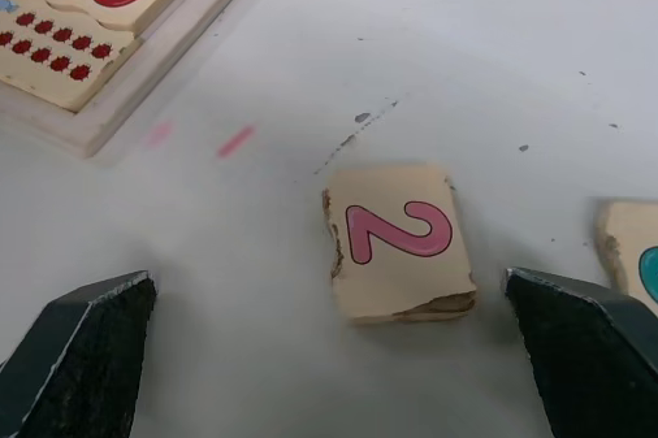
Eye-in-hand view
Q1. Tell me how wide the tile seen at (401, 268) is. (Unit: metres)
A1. 0.025 metres

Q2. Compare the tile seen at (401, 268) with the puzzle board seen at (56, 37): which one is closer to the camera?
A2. the tile

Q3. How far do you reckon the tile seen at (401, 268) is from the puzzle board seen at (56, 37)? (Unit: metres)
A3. 0.109 metres

